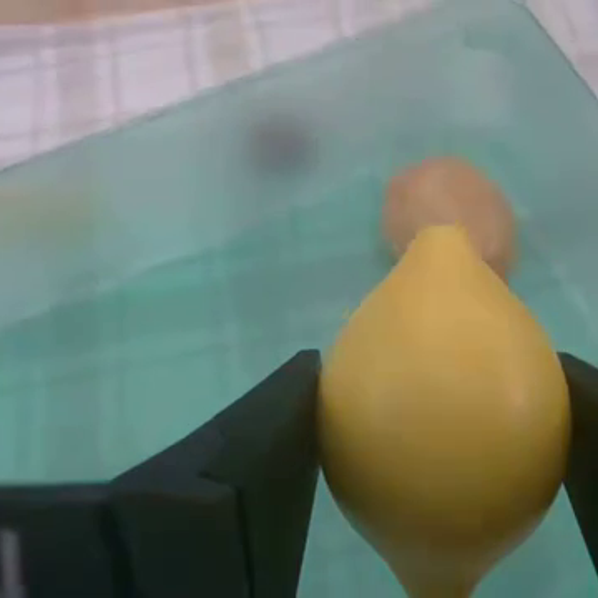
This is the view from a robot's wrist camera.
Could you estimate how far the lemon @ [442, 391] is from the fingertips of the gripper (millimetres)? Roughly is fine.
28 mm
